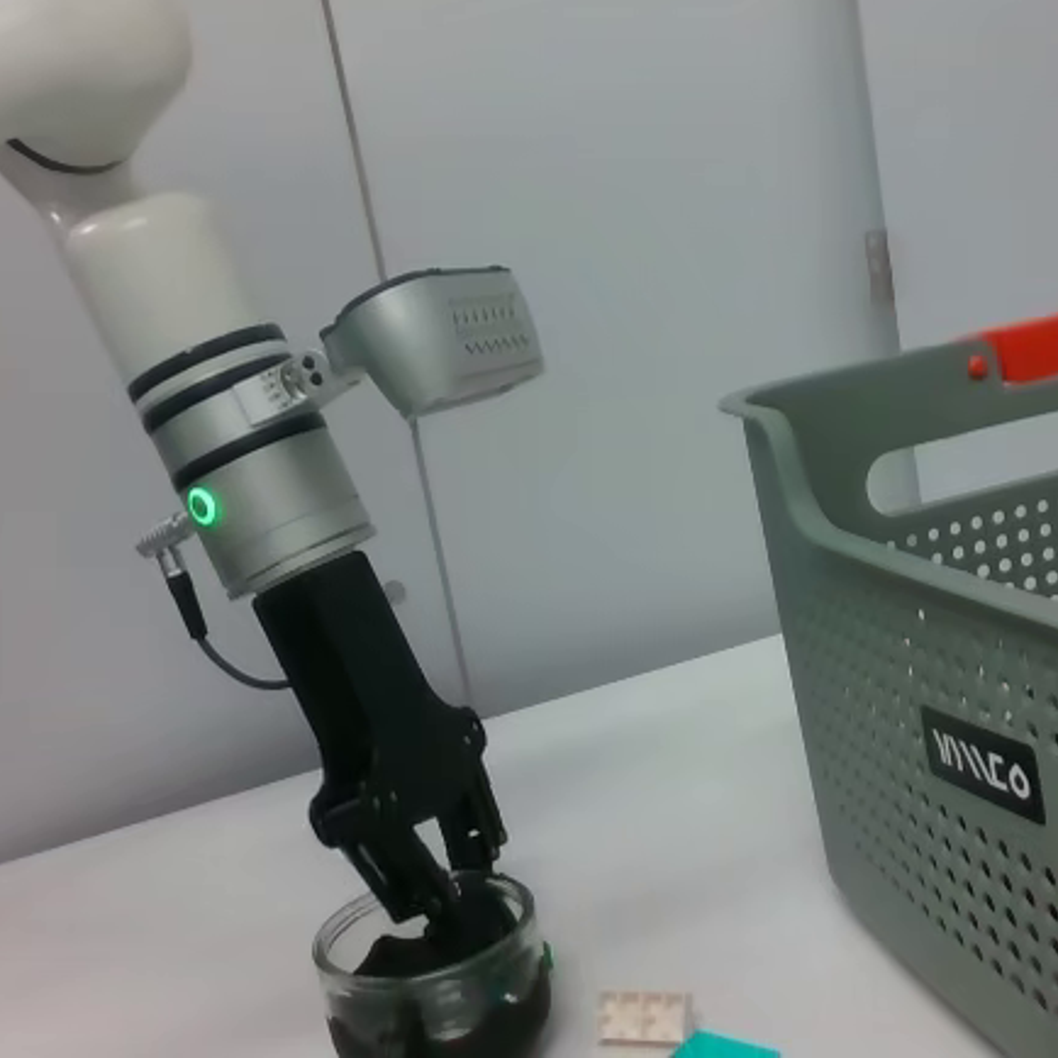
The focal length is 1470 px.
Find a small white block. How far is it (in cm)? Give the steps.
Position in the image: (635, 1020)
Edge pixels: (600, 1020), (688, 1020)
Apparent size = 688 - 600 = 88 px
Real size: about 3.2 cm
Distance from the camera = focal length * real size / apparent size = 1470 * 3.2 / 88 = 53.5 cm
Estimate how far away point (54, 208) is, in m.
0.525
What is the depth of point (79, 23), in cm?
49.2
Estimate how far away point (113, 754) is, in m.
0.825
